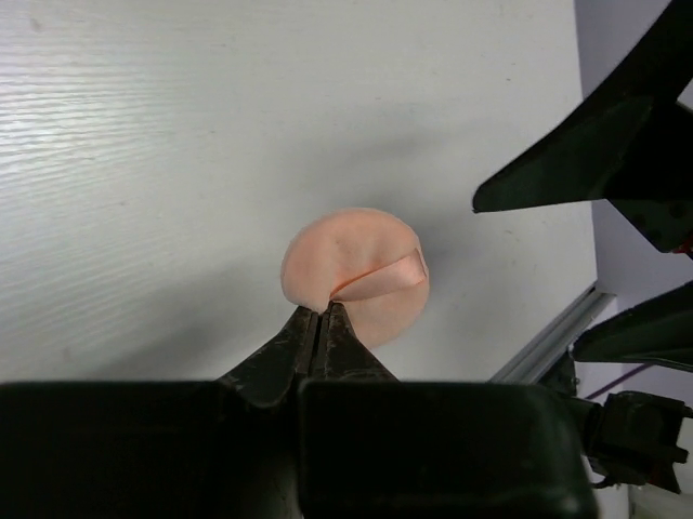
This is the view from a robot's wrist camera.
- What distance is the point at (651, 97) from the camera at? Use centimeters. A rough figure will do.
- Approximately 16 cm.
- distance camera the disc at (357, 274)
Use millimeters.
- 136 mm from the camera.
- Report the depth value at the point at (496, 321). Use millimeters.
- I'd estimate 458 mm.
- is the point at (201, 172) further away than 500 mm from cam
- no
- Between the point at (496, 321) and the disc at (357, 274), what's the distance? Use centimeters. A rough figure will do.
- roughly 37 cm
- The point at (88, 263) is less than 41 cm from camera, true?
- yes
